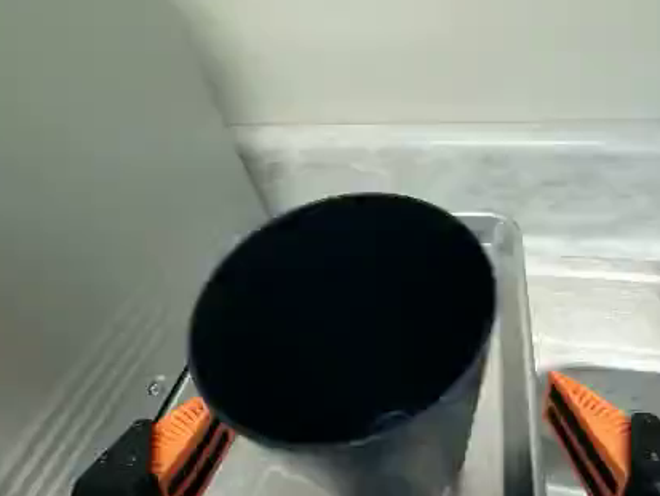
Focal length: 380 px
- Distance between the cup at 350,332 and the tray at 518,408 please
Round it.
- I'd say 13 cm.
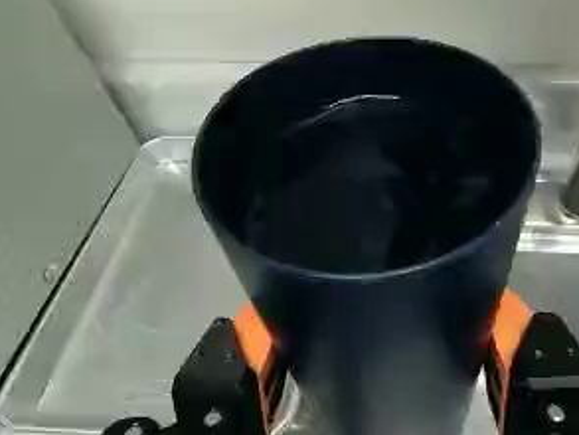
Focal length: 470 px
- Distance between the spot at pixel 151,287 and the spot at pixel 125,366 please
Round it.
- I'd say 8 cm.
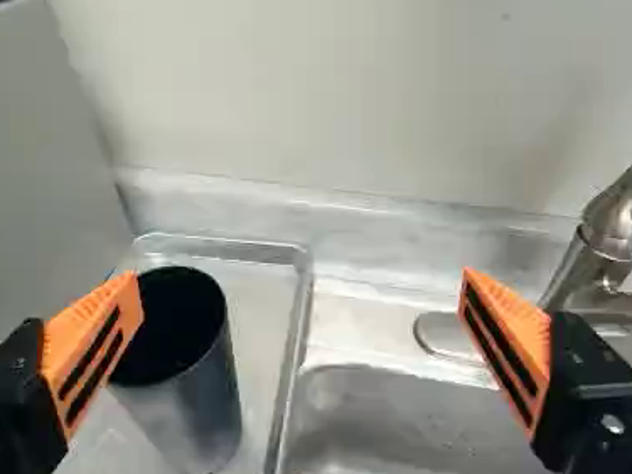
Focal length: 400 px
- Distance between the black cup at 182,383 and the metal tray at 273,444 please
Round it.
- I'd say 16 cm.
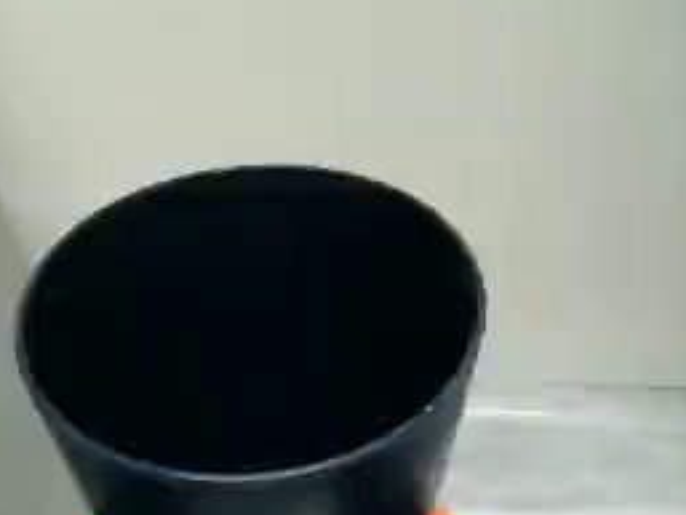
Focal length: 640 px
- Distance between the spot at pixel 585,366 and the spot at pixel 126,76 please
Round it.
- I'd say 32 cm.
